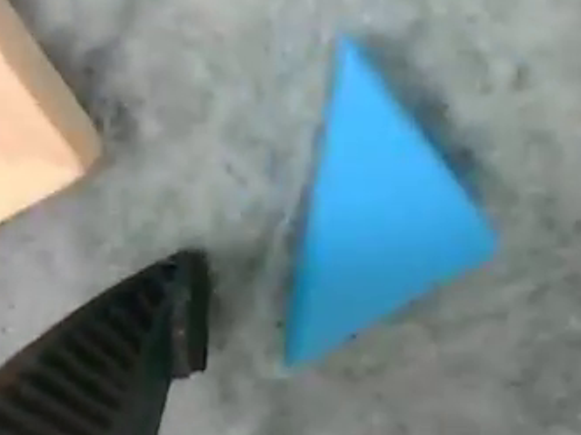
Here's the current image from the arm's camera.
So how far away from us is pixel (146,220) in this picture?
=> about 0.106 meters
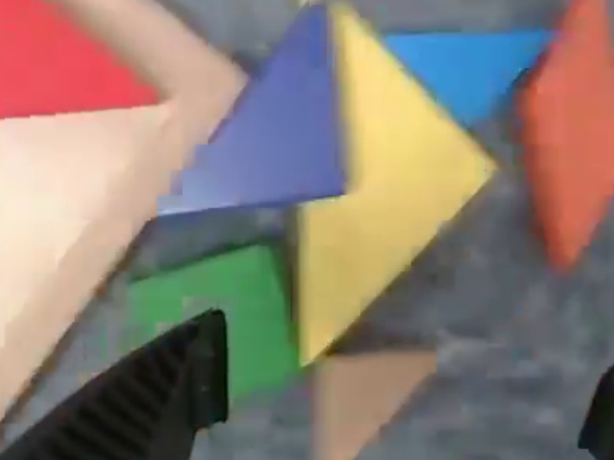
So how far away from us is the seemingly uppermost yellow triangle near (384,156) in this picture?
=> about 0.180 meters
